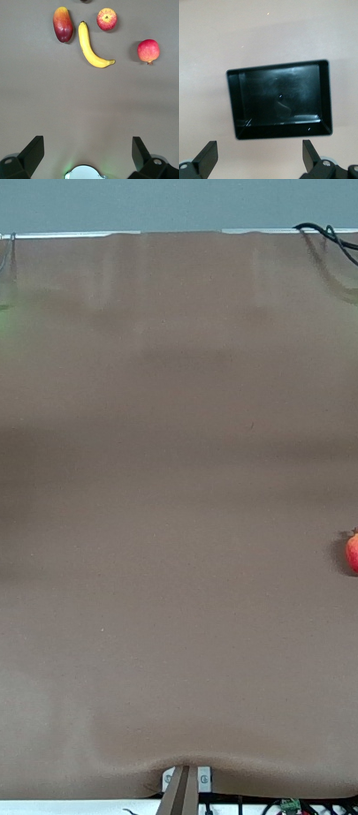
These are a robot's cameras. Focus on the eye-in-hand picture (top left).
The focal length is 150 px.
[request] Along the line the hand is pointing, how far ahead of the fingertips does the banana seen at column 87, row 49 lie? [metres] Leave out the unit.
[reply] 0.401
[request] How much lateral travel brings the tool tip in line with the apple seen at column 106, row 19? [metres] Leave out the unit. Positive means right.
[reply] 0.041
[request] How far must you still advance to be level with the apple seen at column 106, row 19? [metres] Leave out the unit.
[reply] 0.358
